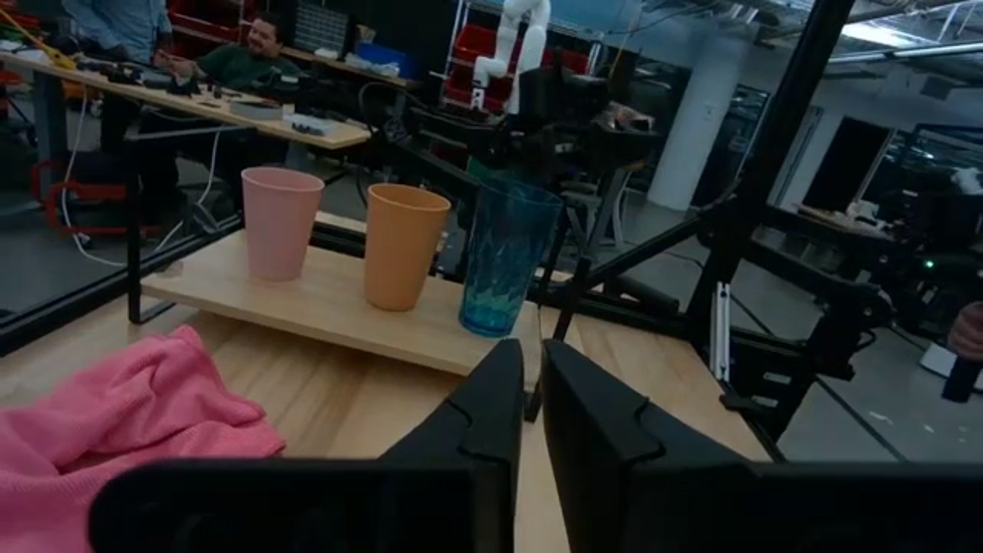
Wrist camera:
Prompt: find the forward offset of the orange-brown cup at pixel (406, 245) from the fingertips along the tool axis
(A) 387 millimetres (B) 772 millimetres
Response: A

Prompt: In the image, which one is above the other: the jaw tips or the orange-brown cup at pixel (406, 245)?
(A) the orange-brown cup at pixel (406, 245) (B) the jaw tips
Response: A

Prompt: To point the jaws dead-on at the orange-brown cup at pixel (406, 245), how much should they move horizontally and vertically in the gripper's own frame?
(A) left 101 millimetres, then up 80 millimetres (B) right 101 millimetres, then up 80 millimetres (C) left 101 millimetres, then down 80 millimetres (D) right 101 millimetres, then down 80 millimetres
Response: C

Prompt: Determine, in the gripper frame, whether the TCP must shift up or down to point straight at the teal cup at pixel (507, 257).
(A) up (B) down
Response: B

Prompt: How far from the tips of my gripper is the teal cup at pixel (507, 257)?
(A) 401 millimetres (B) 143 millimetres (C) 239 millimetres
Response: A

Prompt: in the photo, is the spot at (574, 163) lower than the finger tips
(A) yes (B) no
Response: B

